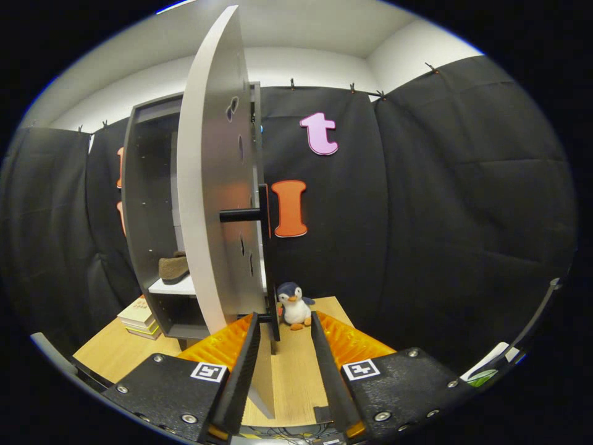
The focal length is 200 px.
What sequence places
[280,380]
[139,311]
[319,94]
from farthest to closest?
1. [319,94]
2. [139,311]
3. [280,380]

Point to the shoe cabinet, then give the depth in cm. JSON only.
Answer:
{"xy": [147, 203], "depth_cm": 48.2}

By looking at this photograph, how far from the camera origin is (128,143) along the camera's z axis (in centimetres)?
35.3

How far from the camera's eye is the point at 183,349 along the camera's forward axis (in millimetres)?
471

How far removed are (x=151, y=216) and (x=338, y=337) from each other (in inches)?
24.62

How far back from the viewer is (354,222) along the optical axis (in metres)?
0.88

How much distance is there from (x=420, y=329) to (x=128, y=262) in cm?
154.6

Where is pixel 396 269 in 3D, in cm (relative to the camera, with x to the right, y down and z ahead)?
(47.6, 24.9, 85.3)

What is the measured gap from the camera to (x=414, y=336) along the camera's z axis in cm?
68.6

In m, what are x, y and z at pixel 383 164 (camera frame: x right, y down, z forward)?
(0.418, -0.316, 0.867)

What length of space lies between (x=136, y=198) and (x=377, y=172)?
0.94 metres

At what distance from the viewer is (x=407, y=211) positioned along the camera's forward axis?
2.597 feet

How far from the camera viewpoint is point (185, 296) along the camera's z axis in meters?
0.66

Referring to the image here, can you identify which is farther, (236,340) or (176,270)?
(176,270)

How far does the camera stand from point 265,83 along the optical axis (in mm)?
813

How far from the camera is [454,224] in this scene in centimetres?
57.5

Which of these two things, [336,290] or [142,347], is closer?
[142,347]

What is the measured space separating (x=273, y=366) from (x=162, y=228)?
2.023 ft
